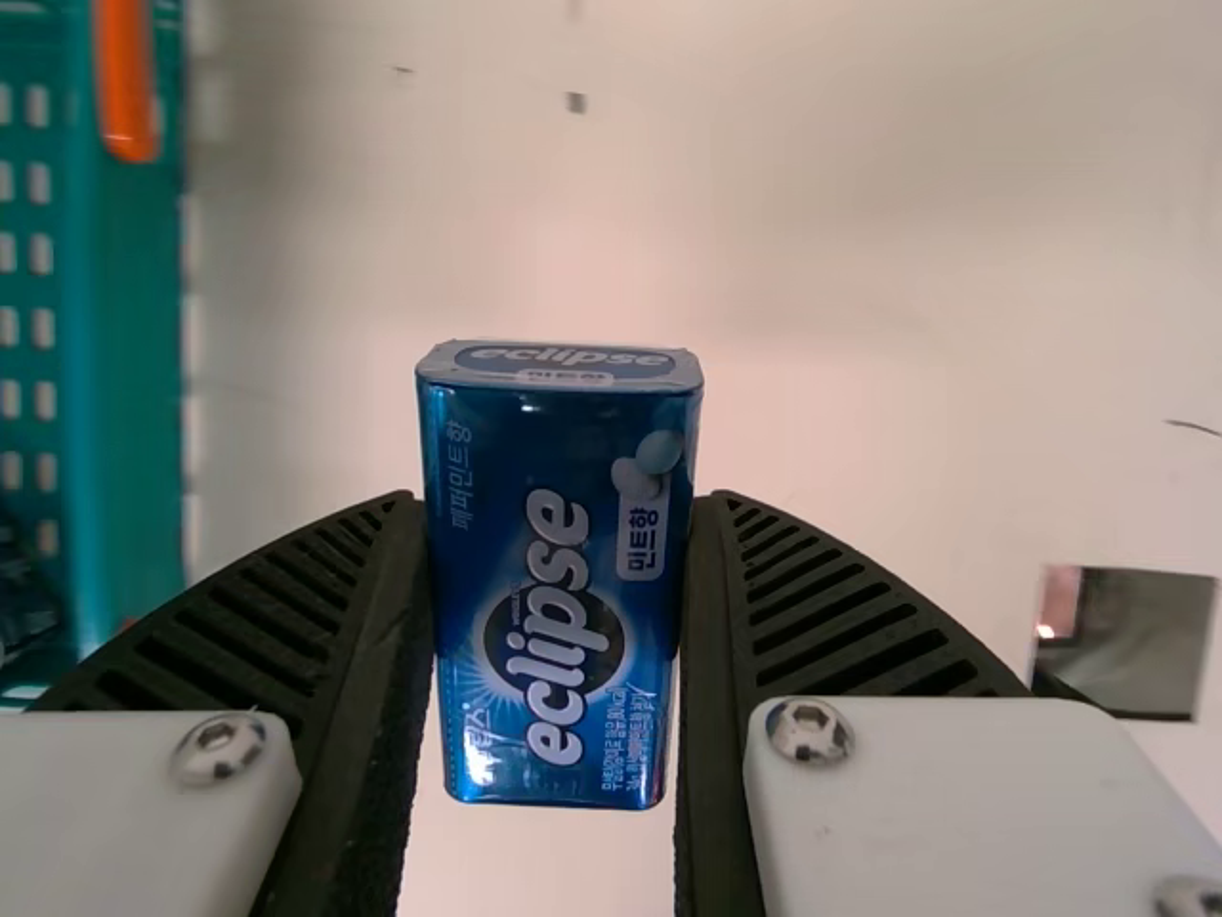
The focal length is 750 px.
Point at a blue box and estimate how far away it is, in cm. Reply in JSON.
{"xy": [558, 444], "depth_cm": 10.4}
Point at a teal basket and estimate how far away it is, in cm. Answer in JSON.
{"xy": [90, 325], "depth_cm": 18.7}
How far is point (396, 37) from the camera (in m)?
0.25
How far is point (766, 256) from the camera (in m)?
0.26
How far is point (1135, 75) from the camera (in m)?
0.26
